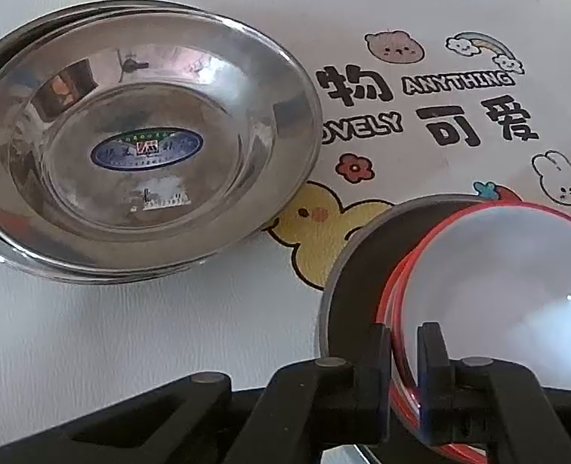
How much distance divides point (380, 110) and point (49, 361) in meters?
0.211

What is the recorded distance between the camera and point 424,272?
168 mm

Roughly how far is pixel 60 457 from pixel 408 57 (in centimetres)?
32.0

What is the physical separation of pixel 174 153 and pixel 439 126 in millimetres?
148

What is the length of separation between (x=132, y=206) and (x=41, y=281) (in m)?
0.049

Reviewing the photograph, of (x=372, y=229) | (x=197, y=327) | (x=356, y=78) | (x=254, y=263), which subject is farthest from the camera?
(x=356, y=78)

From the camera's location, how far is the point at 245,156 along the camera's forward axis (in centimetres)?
24.6

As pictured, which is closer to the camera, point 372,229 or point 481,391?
point 481,391

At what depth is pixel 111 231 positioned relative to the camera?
217mm

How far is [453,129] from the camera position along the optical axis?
30.5cm

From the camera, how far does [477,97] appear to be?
326mm

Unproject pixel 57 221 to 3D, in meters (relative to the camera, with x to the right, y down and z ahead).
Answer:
(-0.090, -0.003, 0.209)

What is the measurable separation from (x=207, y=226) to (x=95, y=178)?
62 millimetres

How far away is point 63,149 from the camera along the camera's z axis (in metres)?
0.240

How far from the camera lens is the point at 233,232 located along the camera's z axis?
8.08 inches

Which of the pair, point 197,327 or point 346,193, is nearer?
point 197,327

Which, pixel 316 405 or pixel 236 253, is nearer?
pixel 316 405

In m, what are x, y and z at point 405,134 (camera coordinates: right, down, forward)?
(0.064, -0.052, 0.296)

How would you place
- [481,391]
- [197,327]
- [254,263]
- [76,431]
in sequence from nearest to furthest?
[76,431] → [481,391] → [197,327] → [254,263]

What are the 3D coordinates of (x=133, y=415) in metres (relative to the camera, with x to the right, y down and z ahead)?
(-0.025, 0.029, 0.086)

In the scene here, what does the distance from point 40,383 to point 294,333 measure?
101 millimetres

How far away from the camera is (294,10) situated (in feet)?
1.131

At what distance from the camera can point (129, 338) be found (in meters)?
0.209
